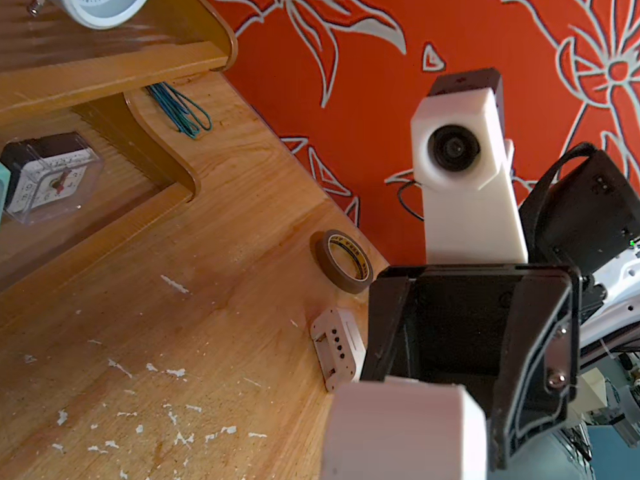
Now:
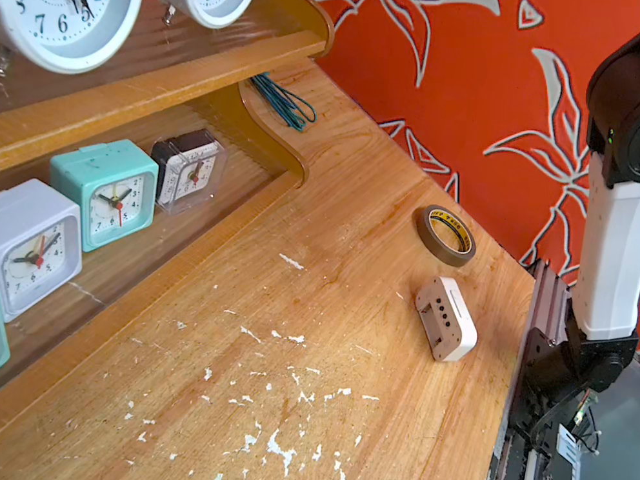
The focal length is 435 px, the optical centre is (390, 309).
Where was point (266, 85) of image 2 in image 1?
[156, 85]
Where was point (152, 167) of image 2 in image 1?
[1, 173]
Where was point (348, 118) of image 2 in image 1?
[248, 129]
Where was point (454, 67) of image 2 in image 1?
[359, 95]
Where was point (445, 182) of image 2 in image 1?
[346, 205]
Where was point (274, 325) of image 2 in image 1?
[150, 357]
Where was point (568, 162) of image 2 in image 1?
hidden
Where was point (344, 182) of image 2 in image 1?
[240, 199]
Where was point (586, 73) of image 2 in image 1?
hidden
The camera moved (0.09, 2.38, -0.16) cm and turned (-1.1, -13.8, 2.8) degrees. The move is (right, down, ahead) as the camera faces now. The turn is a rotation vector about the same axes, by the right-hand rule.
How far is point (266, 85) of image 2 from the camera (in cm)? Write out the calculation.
Same point in image 1: (156, 85)
Lens distortion: small, but non-square pixels can throw off triangulation
Estimated depth ≈ 58.7 cm
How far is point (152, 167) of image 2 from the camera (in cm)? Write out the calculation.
Same point in image 1: (1, 173)
Lens distortion: small, but non-square pixels can throw off triangulation
Estimated depth ≈ 32.4 cm
